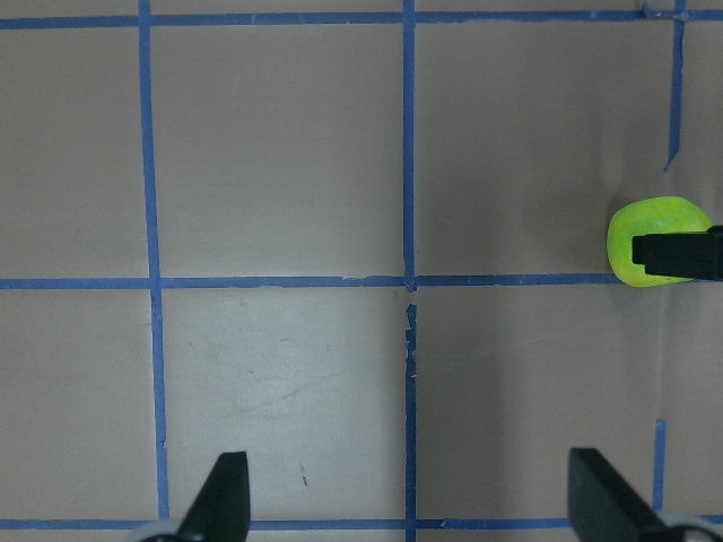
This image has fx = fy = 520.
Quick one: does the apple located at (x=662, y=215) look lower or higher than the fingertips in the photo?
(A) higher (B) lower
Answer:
A
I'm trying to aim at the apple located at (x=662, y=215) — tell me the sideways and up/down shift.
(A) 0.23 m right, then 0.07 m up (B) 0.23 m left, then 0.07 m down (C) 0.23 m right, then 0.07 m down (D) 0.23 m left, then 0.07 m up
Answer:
A
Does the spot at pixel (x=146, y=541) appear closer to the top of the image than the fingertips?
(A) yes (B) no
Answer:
B
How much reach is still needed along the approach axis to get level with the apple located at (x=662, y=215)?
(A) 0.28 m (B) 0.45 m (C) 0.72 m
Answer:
A
